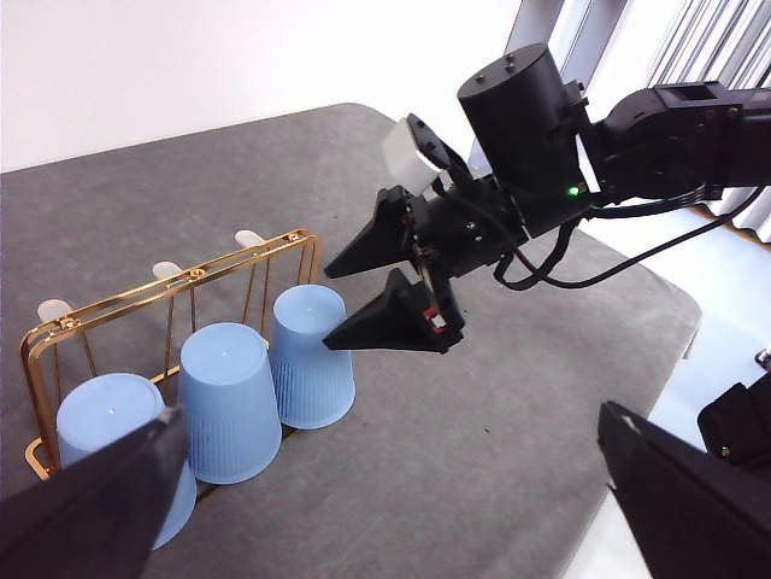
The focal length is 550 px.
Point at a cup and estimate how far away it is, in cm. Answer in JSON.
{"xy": [311, 373], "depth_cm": 44.2}
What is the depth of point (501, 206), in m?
0.357
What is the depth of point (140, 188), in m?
0.757
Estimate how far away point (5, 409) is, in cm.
46.9
